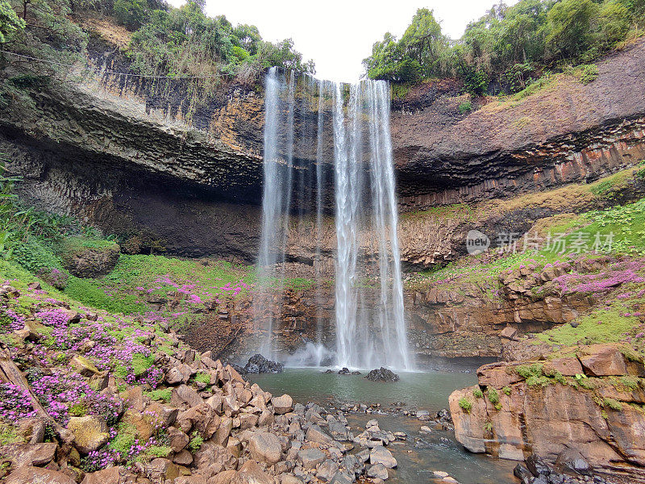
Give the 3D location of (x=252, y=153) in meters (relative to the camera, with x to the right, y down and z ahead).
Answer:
(-3.99, -5.05, 16.47)

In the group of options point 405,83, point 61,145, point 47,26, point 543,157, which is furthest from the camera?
point 405,83

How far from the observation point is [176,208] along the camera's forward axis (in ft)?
61.5

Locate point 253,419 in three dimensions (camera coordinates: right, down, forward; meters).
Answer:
(-1.21, 3.12, 5.05)

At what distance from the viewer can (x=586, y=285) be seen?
10445mm

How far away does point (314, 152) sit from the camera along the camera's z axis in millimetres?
18312

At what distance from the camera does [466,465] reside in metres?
4.86

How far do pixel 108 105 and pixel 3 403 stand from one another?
564 inches

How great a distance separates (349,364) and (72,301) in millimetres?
12220

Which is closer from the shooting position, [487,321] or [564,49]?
[487,321]

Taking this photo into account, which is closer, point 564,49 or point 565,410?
point 565,410

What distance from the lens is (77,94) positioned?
12.3 m

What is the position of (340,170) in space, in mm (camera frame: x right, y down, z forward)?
(1186, -4667, 18828)

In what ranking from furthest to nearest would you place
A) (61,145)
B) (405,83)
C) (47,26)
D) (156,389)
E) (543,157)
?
(405,83)
(543,157)
(61,145)
(47,26)
(156,389)

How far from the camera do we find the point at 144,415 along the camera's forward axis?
357cm

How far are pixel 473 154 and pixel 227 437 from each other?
18736 millimetres

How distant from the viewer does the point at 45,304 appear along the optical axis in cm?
512

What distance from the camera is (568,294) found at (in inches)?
421

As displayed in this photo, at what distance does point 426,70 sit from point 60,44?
19.9 meters

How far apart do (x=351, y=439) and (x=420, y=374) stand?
8.11 m

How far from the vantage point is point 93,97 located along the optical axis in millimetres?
12531

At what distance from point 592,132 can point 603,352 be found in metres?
15.4

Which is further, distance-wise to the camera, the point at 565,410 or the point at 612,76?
the point at 612,76
